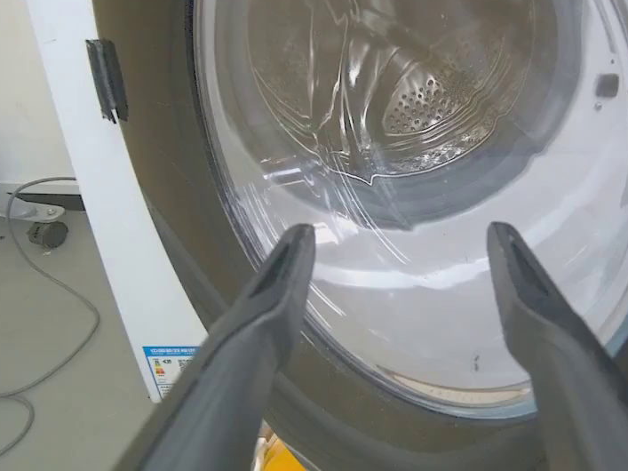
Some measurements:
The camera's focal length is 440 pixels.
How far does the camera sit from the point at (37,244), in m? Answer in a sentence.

It's roughly 1.006 m from the lens.

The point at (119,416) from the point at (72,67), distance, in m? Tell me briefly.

About 0.484 m, straight-line.

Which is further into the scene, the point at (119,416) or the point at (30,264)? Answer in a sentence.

My answer is the point at (30,264).

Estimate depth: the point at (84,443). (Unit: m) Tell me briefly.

0.643 m or so.

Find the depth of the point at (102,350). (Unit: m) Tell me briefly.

Close to 0.770 m.

